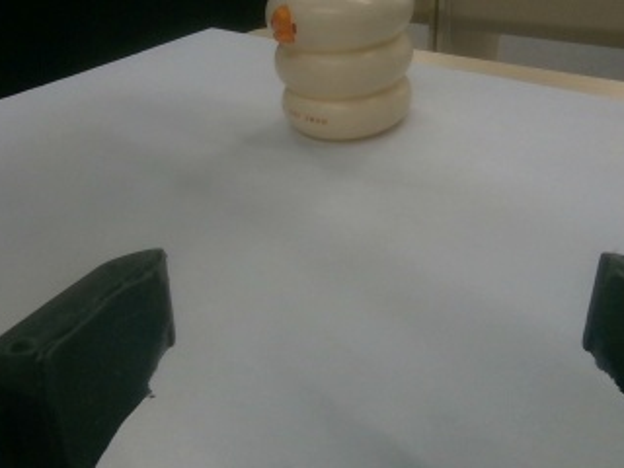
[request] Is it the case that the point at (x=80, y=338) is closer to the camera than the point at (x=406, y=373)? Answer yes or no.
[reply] Yes
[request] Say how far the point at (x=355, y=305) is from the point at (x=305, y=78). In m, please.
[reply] About 0.173 m
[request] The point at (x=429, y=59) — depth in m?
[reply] About 0.491 m
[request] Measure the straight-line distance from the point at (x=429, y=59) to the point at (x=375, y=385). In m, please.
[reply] About 0.433 m
